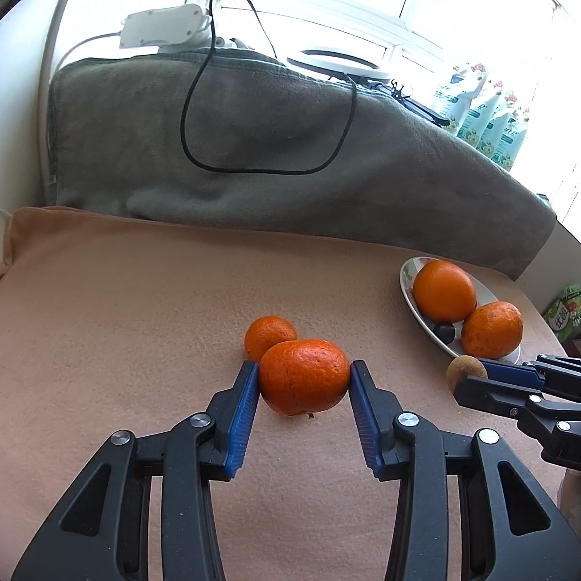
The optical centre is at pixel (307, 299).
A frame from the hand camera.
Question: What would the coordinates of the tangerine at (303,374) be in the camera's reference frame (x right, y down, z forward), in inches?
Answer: (0.0, 1.2, 4.0)

